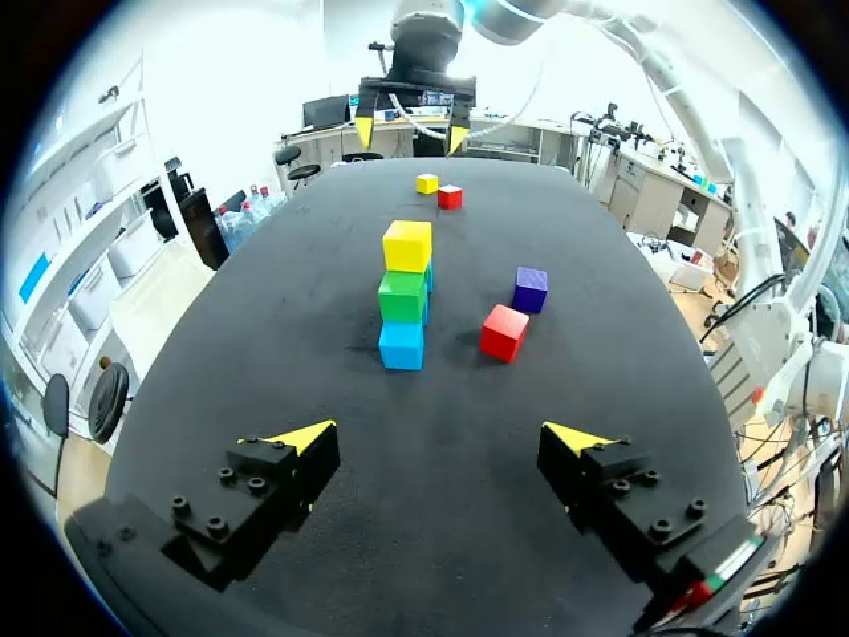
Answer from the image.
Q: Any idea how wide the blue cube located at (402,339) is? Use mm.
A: roughly 33 mm
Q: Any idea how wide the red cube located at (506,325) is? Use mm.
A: roughly 35 mm
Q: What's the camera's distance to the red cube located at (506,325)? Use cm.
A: roughly 21.4 cm
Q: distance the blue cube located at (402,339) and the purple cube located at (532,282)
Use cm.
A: roughly 13.4 cm
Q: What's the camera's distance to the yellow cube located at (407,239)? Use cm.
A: roughly 19.0 cm
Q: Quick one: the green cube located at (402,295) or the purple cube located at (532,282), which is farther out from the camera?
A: the purple cube
